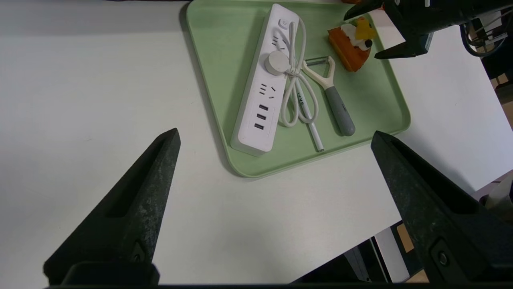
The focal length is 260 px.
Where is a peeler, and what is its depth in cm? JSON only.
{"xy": [344, 121], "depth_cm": 40.8}
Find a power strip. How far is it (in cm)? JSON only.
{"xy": [262, 96], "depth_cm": 34.4}
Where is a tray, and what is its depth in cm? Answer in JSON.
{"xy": [225, 21], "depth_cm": 38.7}
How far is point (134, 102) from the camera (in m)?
0.309
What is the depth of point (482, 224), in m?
0.074
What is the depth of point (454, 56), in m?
0.640
